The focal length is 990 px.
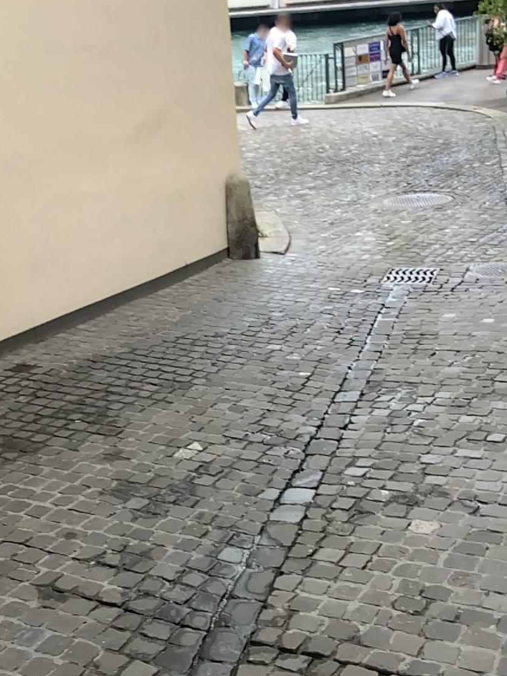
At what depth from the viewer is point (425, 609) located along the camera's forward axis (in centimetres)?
301

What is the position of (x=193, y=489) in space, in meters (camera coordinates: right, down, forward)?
(-0.25, 0.61, 4.02)

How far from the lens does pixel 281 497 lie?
3.90 m

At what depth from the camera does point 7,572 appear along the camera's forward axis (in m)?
3.37

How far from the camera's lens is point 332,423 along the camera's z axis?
4.62 meters

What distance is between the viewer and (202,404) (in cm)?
495

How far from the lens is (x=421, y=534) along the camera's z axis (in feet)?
11.5

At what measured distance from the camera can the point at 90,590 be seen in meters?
3.24

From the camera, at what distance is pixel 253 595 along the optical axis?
10.4 feet

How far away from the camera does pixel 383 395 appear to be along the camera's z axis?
492 cm
